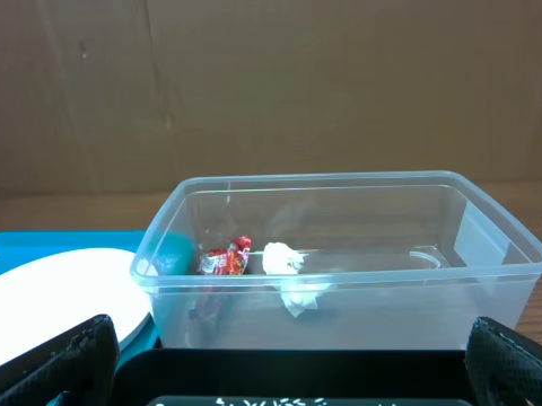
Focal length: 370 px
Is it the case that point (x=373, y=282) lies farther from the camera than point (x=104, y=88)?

No

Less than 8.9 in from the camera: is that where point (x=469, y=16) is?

No

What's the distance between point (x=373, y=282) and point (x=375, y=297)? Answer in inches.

approx 0.6 in

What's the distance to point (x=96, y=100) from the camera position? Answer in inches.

22.5 in, roughly.

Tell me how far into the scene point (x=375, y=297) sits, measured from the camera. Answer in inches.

I'd estimate 10.2 in.

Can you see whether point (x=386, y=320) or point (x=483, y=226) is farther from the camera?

Point (x=483, y=226) sits farther back.

